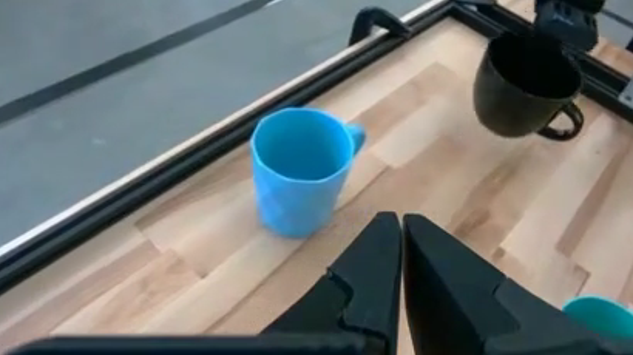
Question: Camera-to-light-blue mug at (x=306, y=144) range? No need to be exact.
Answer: The light-blue mug at (x=306, y=144) sits about 48 cm away.

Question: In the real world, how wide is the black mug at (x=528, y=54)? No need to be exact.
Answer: My estimate is 11 cm.

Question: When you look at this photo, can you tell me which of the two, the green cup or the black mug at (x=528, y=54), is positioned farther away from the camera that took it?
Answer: The black mug, it's more distant.

